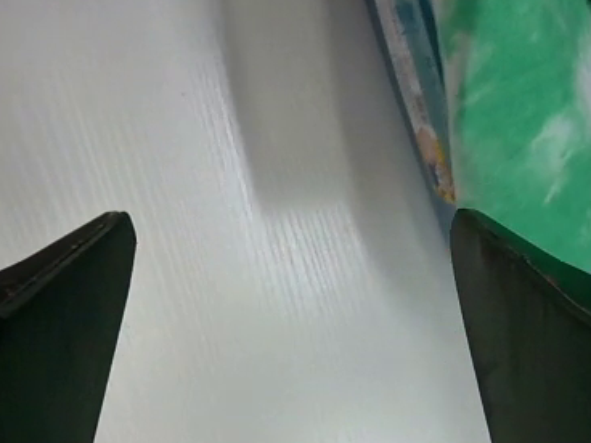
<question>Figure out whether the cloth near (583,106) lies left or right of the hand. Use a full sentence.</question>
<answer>The side of the gripper that the cloth near (583,106) is on is the right.</answer>
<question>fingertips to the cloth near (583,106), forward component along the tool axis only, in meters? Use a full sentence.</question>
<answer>The cloth near (583,106) lies ahead of the gripper tips, along the gripper axis, by 0.090 meters.</answer>
